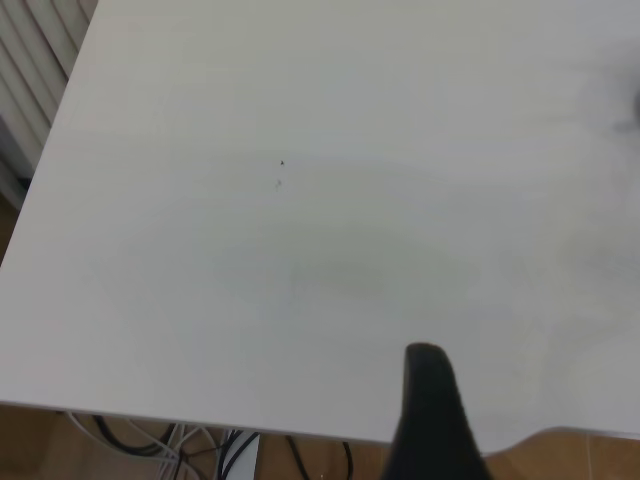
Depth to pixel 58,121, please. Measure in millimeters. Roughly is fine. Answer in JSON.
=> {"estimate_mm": 584}
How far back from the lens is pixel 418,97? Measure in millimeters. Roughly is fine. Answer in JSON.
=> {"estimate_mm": 592}
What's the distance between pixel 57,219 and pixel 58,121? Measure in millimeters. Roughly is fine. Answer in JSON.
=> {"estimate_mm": 111}
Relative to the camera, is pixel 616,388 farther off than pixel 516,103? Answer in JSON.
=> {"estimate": false}
